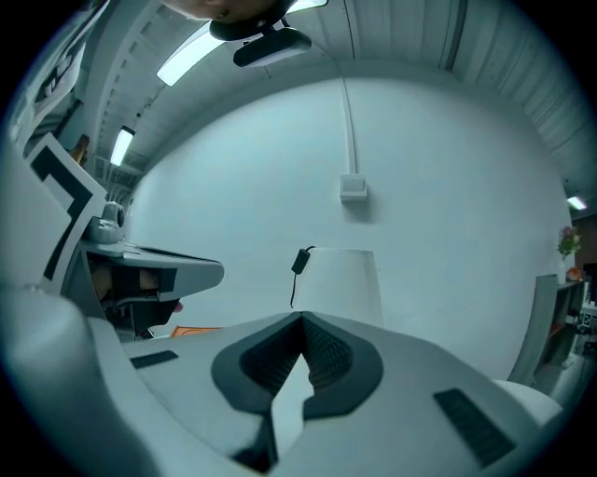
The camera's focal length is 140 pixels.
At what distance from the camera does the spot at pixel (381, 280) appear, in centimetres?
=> 39.3cm
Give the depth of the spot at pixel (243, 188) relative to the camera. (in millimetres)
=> 623mm
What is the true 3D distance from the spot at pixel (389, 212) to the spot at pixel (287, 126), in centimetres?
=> 62.7cm
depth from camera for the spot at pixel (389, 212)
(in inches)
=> 16.1in
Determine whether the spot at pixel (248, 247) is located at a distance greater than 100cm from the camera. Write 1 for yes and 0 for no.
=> 0
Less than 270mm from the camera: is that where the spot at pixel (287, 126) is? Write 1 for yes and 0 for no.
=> 0
